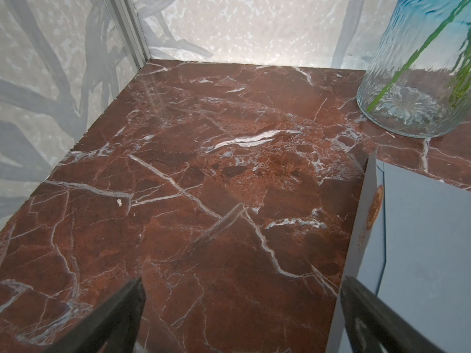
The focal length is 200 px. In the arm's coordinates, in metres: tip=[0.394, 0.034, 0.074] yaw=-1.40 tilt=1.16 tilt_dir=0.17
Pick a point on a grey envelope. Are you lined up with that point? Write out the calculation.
Grey envelope: at (437, 250)
Going straight down, the gripper lands at: (243, 310)
Gap right in the picture: about 0.164 m
Gap up in the picture: about 0.039 m
Picture right, in the arm's axes = (cos(yaw), sin(yaw)) = (cos(-1.40), sin(-1.40)) = (0.170, -0.985)
Picture up, in the arm's axes = (-sin(yaw), cos(yaw)) = (0.985, 0.170)
Move = gap right * picture right + gap up * picture up = 0.164 * (0.170, -0.985) + 0.039 * (0.985, 0.170) = (0.066, -0.155) m
Goal = tip + move = (0.394, 0.034) + (0.066, -0.155) = (0.460, -0.121) m
Length of the move = sqrt(0.066^2 + (-0.155)^2) = 0.168 m
Lined up (within 0.02 m)? 0.168 >= 0.02, so no
